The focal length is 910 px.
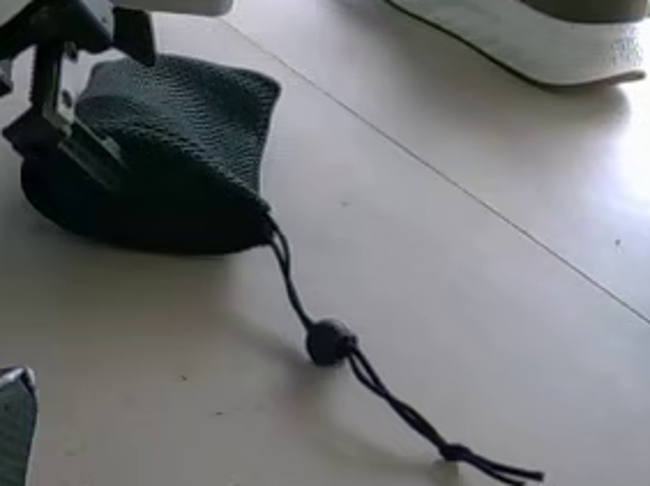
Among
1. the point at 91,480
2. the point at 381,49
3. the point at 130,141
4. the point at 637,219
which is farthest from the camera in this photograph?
the point at 381,49

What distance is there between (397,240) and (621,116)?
24.9 centimetres

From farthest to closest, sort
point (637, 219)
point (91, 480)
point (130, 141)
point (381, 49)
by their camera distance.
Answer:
point (381, 49), point (637, 219), point (130, 141), point (91, 480)

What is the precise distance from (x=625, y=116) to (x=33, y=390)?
1.759ft

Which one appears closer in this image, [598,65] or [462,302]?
[462,302]

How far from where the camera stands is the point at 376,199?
42.3 cm

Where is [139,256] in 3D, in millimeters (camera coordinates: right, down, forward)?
(-71, 5, 347)

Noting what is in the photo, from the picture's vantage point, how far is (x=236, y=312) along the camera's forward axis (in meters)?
0.328

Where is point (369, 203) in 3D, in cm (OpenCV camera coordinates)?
(2.0, -1.7, 41.8)

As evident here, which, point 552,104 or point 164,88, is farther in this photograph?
point 552,104

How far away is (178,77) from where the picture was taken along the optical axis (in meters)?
0.396

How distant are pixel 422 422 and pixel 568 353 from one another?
0.086m

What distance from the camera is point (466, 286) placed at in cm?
37.5

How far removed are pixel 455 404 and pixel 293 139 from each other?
0.195 m

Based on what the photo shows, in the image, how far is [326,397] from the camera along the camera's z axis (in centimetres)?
29.8

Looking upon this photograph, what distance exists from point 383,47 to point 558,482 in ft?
1.256

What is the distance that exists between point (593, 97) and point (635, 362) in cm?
28.3

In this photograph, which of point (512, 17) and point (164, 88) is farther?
point (512, 17)

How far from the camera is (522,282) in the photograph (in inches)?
15.20

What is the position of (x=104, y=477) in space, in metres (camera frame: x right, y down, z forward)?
(-0.062, 0.066, 0.248)

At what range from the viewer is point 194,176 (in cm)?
33.3

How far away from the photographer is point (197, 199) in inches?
13.23

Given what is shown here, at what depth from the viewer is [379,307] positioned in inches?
13.72
